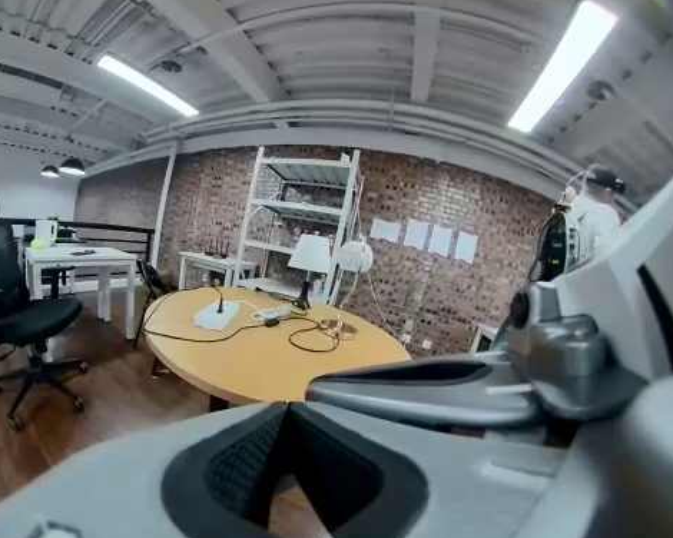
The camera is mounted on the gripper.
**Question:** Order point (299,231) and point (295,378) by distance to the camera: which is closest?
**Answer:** point (295,378)

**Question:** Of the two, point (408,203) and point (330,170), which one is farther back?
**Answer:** point (408,203)

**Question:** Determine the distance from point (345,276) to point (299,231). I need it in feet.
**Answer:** 2.6 feet

